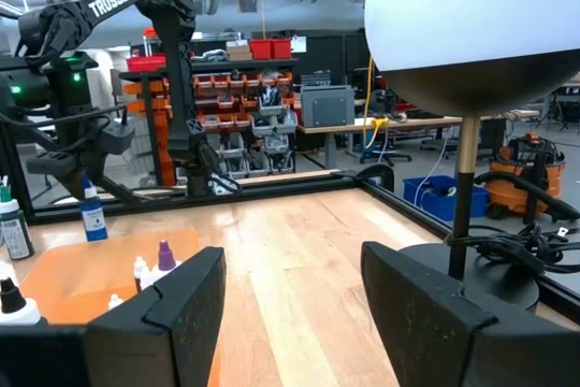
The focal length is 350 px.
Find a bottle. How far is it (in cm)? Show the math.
Position in the image: (10, 215)
Opposite edges: (0, 187), (23, 257)
Span in the image = √((23 - 0)² + (257 - 187)²) = 74 px
Actual span ≈ 11.9 cm
Distance from the camera = focal length × actual span / span in the image = 350 × 11.9 / 74 = 56.3 cm
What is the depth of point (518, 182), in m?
2.367
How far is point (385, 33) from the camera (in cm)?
30.5
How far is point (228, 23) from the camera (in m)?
4.028
